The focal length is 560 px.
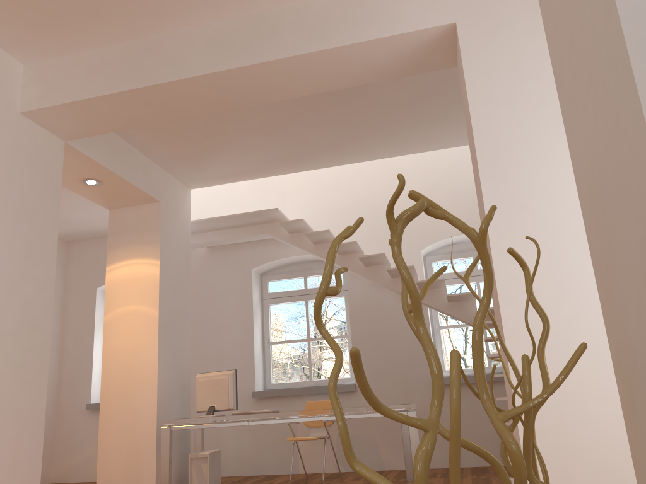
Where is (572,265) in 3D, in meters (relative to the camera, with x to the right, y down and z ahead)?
(1.30, 0.12, 2.91)

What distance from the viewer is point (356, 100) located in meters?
5.02

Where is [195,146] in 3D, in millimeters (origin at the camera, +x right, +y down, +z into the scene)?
(-1293, -972, 5689)

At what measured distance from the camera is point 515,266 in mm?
2974

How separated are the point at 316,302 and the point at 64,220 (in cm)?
766

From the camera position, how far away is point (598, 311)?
111 inches

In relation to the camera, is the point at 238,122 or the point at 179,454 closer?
the point at 238,122

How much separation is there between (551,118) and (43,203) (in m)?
3.60

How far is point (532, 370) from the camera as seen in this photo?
2824 millimetres

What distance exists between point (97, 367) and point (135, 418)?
2.86 metres

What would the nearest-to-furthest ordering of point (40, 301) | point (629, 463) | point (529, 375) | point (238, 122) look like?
point (529, 375) → point (629, 463) → point (40, 301) → point (238, 122)

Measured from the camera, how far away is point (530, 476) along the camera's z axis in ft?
2.58

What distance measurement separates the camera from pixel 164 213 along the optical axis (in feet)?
19.9

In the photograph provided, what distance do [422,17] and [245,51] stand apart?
1176mm

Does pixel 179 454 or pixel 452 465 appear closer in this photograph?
pixel 452 465

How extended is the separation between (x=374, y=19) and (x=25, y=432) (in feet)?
11.8

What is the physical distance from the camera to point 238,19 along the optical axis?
3.84 metres

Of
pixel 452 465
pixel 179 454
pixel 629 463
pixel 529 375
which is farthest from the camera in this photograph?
pixel 179 454

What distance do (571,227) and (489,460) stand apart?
245 centimetres

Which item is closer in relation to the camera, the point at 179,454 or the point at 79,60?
the point at 79,60

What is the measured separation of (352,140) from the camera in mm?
5793

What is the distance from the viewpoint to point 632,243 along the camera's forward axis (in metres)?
0.70

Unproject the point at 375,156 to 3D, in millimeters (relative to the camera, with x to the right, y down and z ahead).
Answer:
(584, -948, 6202)
